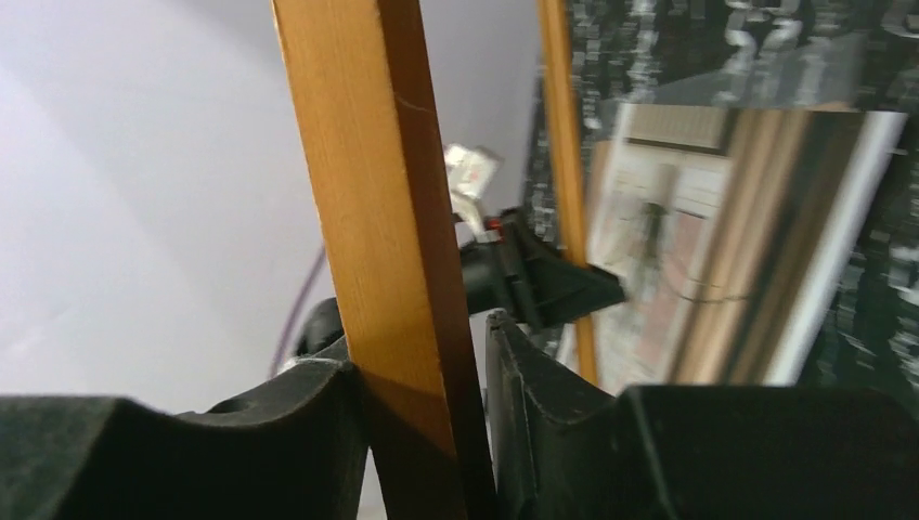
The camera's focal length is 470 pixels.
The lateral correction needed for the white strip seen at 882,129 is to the right.
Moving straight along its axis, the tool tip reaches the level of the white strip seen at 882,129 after 7.9 inches.
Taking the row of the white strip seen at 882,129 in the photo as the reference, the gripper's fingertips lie below it.
